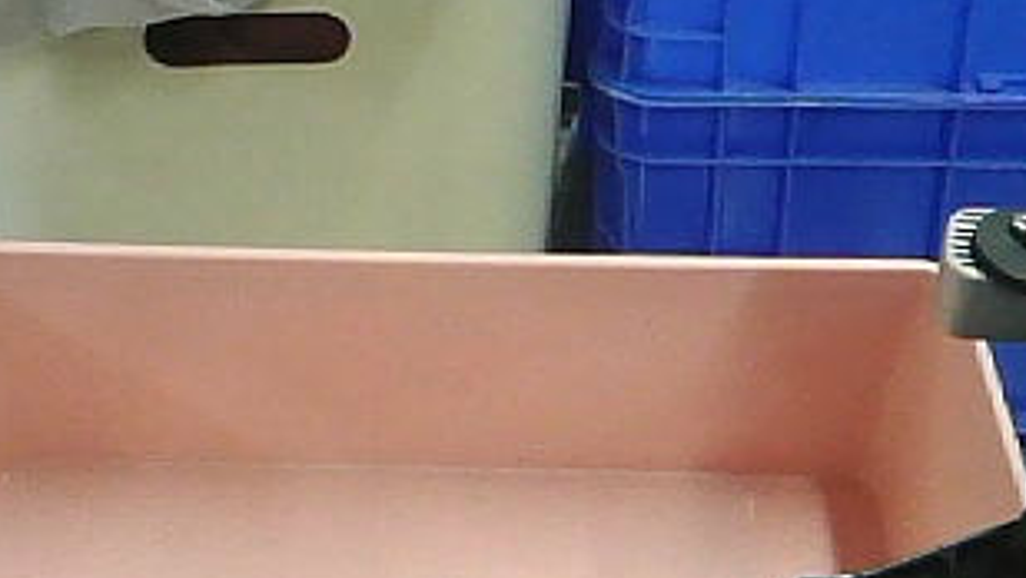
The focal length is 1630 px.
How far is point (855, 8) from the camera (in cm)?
63.1
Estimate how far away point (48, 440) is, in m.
0.549
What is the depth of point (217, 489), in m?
0.552
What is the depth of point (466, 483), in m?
0.557
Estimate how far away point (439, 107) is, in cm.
63.5
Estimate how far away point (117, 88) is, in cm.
61.8
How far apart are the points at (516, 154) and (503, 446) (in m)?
0.144
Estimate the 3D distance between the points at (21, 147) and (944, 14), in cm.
36.1
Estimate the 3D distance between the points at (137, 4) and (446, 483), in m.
0.190
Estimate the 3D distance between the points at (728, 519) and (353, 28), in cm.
22.8
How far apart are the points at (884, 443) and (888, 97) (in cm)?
15.4
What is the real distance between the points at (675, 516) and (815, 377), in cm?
7.0
